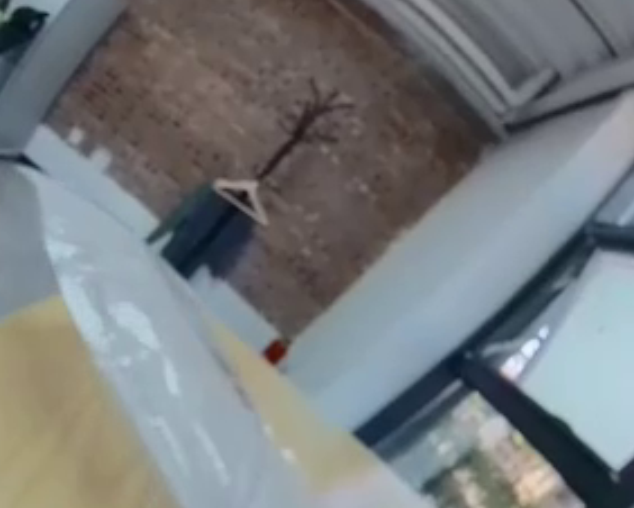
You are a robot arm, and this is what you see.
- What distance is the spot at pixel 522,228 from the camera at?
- Approximately 146.7 cm
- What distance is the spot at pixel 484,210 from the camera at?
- Approximately 179.5 cm
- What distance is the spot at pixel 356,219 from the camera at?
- Approximately 255.0 cm
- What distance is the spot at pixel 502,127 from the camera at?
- Approximately 254.8 cm
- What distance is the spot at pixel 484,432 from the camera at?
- Approximately 119.8 cm
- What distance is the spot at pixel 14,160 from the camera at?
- Approximately 215.0 cm
